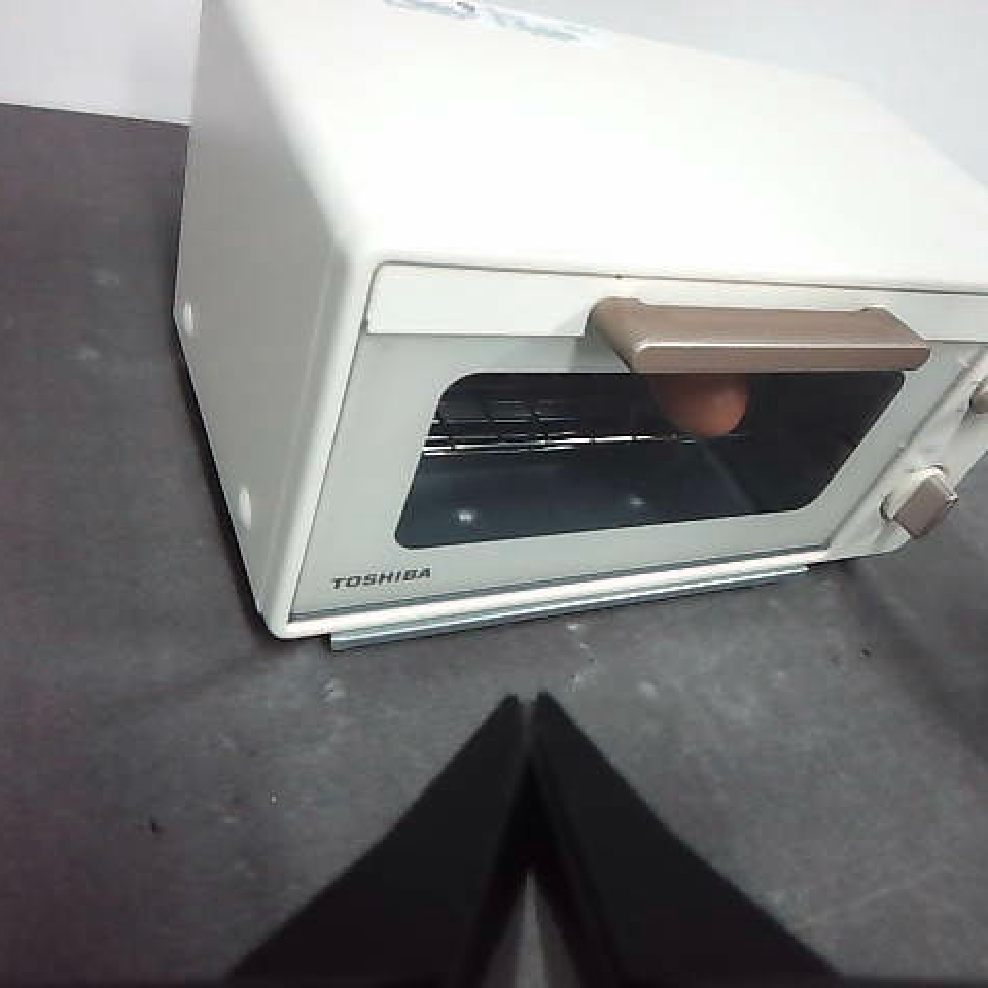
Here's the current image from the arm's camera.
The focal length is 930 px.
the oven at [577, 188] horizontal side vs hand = right
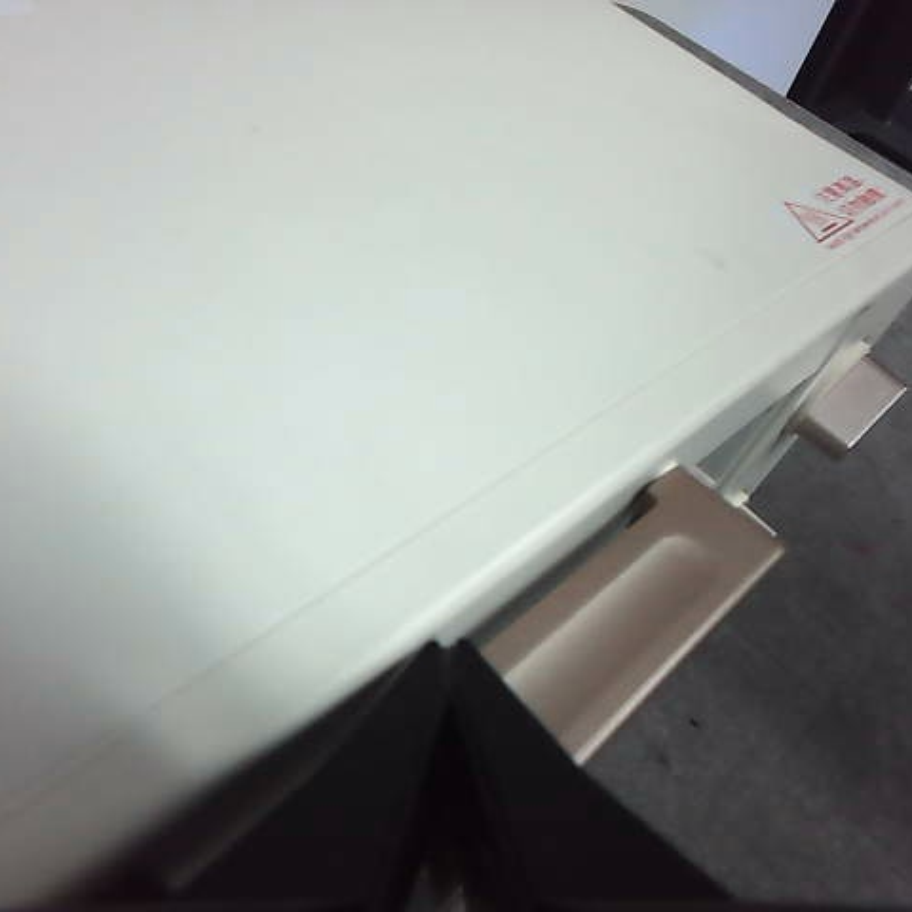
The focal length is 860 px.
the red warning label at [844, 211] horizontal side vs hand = right
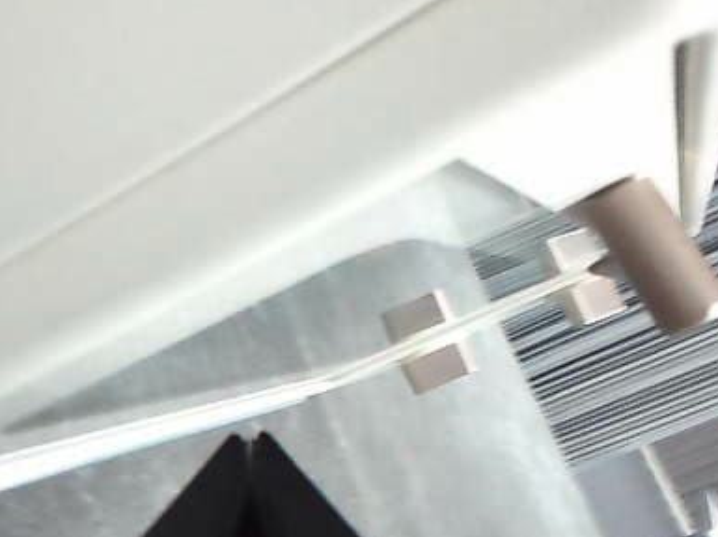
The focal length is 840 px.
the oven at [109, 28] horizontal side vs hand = left
